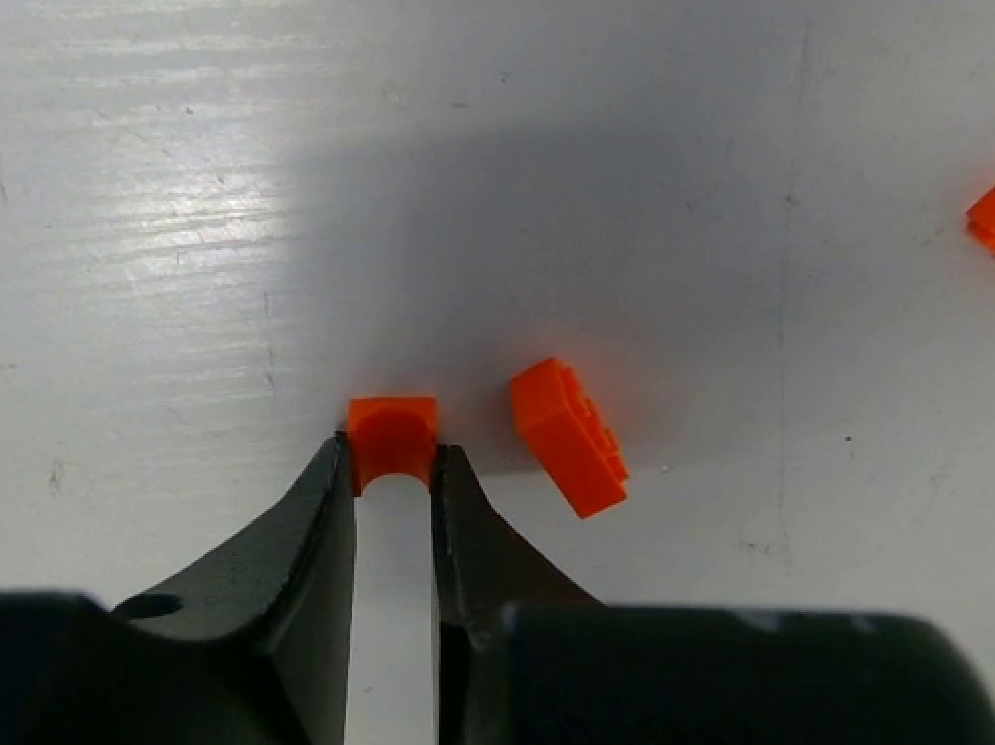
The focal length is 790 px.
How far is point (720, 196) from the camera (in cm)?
12.6
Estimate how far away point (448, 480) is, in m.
0.121
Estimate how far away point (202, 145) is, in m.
0.122
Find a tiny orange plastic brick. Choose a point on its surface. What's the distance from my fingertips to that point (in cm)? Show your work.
Where the fingertips would meet: at (396, 455), depth ≈ 14.9 cm
Tiny orange plastic brick: at (558, 421), depth ≈ 13.1 cm
Forward = object depth − fingertip depth = 13.1 − 14.9 = -1.8 cm
Right of the fingertips ≈ 2.8 cm
Down from the fingertips ≈ -0.8 cm
Distance = √(forward² + right² + down²) = √((-1.8)² + 2.8² + (-0.8)²) = 3.4 cm
